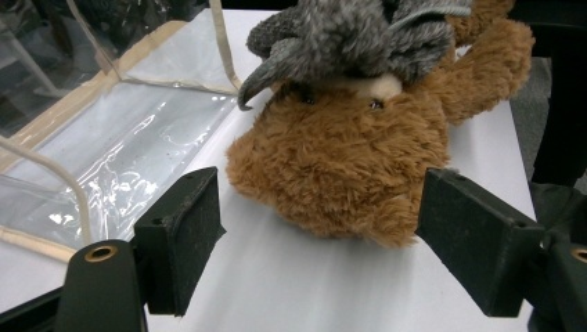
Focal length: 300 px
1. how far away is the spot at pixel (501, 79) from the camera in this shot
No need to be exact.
20 centimeters.
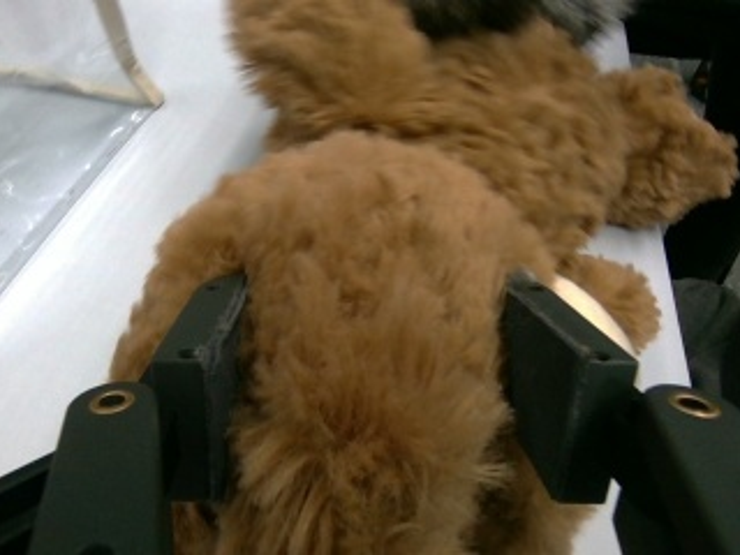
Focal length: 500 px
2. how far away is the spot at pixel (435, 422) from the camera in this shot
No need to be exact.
8 centimeters.
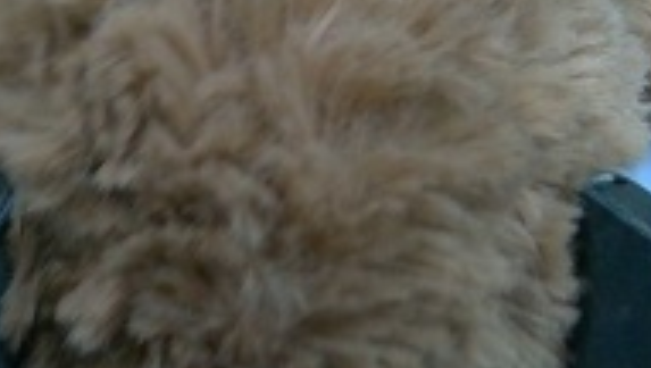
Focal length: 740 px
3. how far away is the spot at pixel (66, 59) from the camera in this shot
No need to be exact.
8 centimeters.
